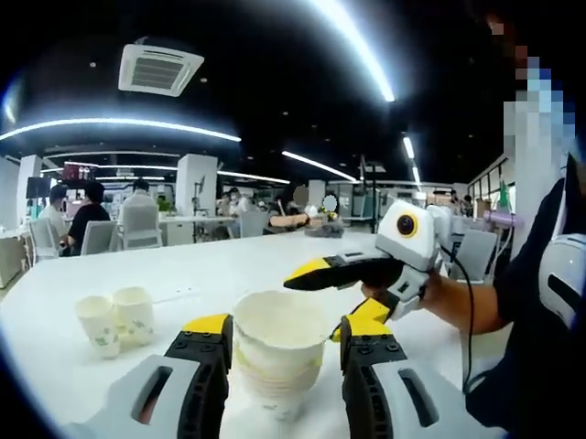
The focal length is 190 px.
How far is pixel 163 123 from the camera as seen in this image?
2.671 metres

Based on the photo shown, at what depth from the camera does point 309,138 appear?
13.384ft

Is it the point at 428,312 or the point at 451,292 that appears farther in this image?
the point at 428,312

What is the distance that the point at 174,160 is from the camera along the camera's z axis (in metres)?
5.101

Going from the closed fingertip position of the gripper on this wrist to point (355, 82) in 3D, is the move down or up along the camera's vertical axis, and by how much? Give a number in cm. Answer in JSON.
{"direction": "up", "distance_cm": 199.9}

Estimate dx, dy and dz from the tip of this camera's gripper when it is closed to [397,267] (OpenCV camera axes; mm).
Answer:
(132, -4, 81)

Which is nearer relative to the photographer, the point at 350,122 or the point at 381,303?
the point at 381,303

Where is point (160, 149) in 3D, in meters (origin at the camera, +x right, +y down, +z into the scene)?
(-3.707, -2.270, 4.298)

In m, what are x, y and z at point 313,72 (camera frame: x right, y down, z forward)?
(0.293, -1.963, 1.839)

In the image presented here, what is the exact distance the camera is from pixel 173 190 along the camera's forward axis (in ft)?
17.373

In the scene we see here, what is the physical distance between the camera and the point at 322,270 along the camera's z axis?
0.652 feet

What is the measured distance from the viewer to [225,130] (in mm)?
3570

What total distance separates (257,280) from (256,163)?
537.0 centimetres

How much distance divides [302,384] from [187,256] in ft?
2.605

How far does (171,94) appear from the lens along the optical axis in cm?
178.0

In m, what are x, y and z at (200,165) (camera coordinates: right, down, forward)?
(-2.647, -1.891, 5.100)

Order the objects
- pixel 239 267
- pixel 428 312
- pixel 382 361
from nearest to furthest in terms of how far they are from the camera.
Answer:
pixel 382 361
pixel 428 312
pixel 239 267

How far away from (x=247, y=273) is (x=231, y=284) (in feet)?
0.340

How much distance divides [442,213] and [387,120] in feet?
11.884

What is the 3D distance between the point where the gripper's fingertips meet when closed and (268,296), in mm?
14

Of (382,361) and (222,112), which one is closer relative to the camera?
(382,361)

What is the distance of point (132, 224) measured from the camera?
1.671m

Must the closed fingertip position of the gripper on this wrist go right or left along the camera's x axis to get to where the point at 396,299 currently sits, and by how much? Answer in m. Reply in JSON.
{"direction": "right", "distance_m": 0.097}

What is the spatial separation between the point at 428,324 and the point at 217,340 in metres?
0.408

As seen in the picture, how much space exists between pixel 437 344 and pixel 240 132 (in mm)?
4408

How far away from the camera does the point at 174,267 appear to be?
59.8 centimetres

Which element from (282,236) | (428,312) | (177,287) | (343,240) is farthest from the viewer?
(282,236)
